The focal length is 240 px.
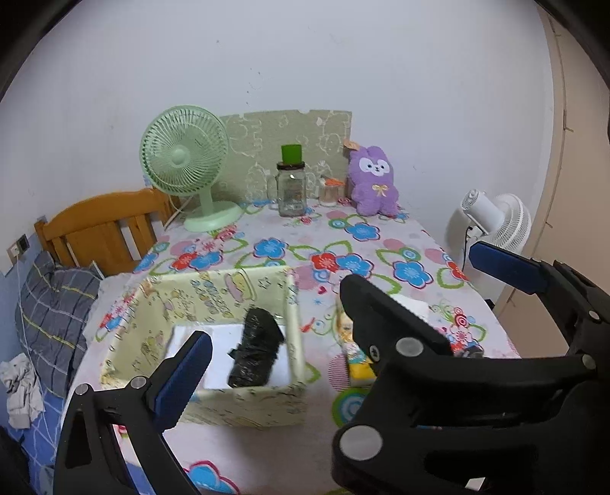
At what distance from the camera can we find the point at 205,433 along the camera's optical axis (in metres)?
0.19

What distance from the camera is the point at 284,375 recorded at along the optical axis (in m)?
0.25

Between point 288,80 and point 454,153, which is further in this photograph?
point 454,153

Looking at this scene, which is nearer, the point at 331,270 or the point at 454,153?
the point at 331,270

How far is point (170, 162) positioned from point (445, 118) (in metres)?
0.83

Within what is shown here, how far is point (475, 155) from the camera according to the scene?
0.65 meters

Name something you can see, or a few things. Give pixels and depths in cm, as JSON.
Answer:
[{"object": "box", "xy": [294, 324], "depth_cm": 20.2}]

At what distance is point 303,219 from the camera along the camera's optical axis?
59.6 centimetres

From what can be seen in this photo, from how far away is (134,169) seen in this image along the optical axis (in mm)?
584

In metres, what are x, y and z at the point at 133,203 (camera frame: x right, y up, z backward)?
(-0.595, 0.216, -0.619)

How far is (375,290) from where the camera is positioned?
0.08 metres

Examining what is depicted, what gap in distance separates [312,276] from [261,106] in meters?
0.51

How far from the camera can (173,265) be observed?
44.2 cm

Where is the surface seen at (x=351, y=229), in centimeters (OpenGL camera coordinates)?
(10.6, 9.0, -55.3)

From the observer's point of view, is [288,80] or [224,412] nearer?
[224,412]

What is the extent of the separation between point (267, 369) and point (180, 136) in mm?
460

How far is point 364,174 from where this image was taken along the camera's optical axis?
0.59 m

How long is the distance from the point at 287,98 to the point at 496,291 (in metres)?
1.51
